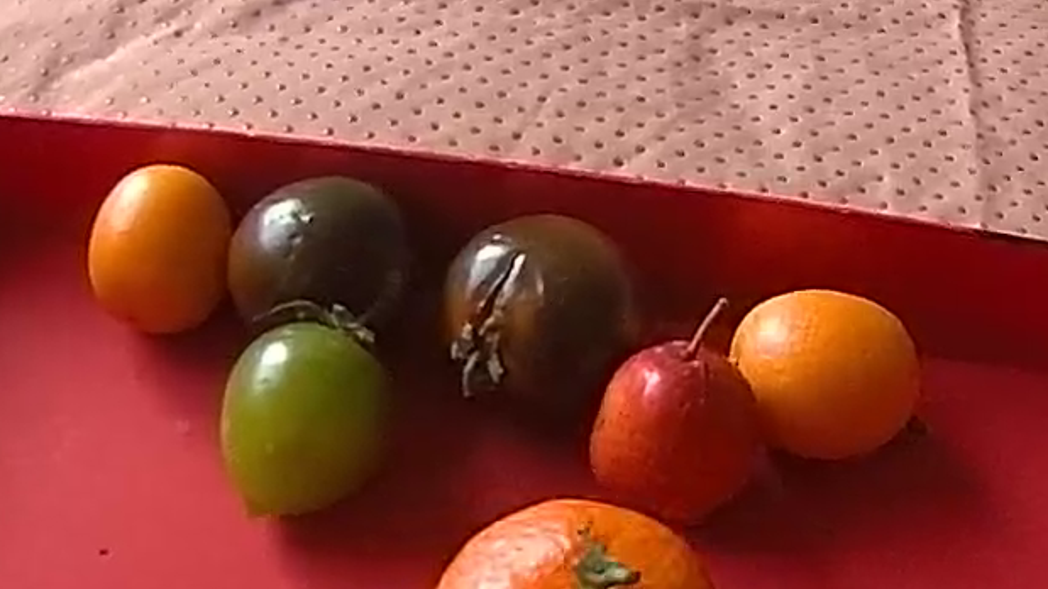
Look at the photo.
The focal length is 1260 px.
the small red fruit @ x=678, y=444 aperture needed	1.2 inches
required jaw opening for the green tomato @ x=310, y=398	1.1 inches
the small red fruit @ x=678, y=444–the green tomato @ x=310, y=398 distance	2.5 inches
